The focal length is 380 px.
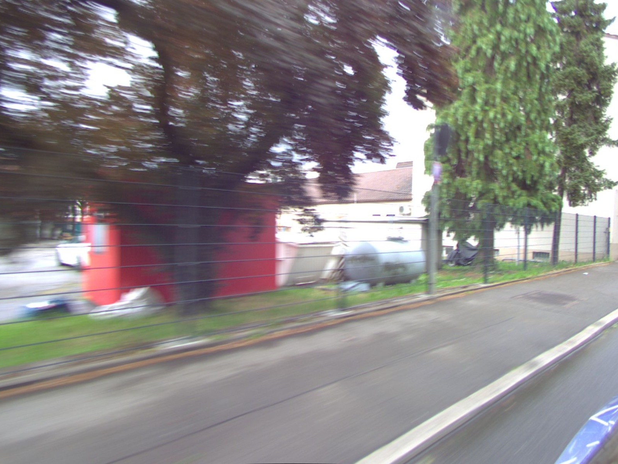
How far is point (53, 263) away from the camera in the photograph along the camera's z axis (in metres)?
16.1

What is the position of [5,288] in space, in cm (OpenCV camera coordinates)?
(-802, 143, 983)

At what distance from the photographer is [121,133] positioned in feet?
20.4

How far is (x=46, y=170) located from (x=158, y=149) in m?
1.48

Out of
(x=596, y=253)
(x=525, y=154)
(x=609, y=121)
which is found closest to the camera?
(x=525, y=154)

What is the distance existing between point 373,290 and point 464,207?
597 centimetres

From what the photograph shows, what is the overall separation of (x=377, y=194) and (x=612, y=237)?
14.1 m

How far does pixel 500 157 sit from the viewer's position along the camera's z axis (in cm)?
1202

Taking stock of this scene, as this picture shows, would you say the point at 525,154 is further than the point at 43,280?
Yes

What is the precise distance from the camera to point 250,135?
5.45 m

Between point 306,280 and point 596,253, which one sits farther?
point 596,253

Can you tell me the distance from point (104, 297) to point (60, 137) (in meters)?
4.08

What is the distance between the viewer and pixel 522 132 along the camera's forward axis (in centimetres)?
1215

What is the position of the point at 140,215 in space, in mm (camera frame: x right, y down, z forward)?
(-2772, -255, 6215)

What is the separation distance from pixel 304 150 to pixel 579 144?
46.9 feet

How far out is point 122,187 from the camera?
21.6 ft

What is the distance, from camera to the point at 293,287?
987cm

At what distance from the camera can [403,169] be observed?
1245 inches

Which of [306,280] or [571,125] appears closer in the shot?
[306,280]

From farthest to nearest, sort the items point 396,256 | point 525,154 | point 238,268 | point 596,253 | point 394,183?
point 394,183 > point 596,253 > point 525,154 > point 396,256 > point 238,268

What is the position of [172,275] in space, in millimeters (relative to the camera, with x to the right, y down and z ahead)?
(-2269, 698, 6294)

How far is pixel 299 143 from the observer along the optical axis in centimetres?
559

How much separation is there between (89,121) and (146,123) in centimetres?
94
